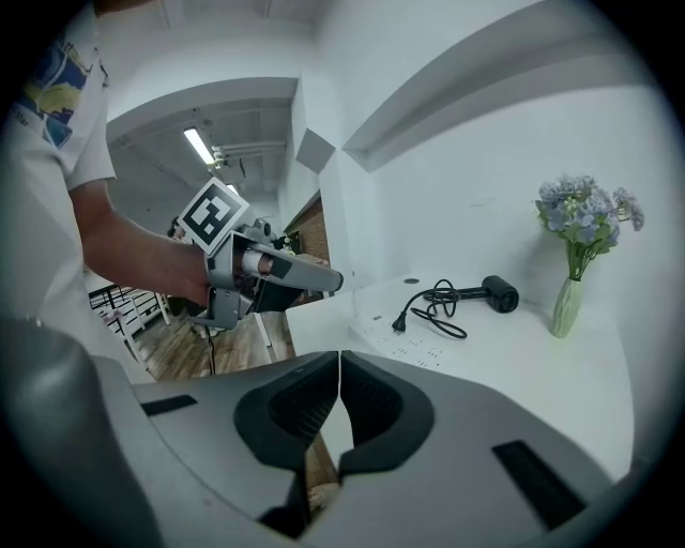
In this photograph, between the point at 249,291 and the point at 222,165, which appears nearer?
the point at 249,291

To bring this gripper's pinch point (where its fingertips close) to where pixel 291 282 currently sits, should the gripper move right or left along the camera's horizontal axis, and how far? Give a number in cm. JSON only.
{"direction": "left", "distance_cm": 4.9}

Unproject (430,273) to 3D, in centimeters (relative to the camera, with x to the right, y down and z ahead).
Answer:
(38.8, 0.9, 66.4)

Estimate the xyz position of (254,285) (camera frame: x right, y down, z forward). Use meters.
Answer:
(-0.120, 0.019, 0.203)

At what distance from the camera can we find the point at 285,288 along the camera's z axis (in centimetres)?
21.4

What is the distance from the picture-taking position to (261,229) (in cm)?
19.7

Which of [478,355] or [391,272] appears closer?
[478,355]

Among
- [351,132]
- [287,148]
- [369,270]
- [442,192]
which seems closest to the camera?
[442,192]

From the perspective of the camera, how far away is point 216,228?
137 millimetres

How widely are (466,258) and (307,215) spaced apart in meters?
2.413

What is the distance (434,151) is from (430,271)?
0.498 metres

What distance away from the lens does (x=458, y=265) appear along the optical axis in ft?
1.750

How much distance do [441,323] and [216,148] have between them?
3780 mm

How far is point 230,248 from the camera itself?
0.141 meters

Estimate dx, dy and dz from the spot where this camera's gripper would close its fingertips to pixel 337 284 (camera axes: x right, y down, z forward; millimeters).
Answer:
(1, -37, 91)

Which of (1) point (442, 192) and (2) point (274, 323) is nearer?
(1) point (442, 192)

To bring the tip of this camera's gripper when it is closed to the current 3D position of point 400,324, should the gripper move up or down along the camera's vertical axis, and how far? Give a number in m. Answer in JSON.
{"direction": "down", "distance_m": 0.056}

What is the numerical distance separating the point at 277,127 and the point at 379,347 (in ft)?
12.014

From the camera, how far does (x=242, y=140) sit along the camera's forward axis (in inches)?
96.48

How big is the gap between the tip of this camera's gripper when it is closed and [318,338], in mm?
309

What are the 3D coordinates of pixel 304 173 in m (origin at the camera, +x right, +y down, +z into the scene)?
(-0.463, -1.184, 1.772)

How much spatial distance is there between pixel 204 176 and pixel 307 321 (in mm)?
5343

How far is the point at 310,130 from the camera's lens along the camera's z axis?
0.749 m

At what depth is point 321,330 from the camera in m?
0.423

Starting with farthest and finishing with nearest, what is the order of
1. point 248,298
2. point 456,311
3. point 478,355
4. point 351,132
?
point 351,132, point 456,311, point 478,355, point 248,298

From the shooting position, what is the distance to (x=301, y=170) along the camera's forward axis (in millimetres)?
1888

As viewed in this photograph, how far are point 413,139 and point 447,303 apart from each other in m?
0.685
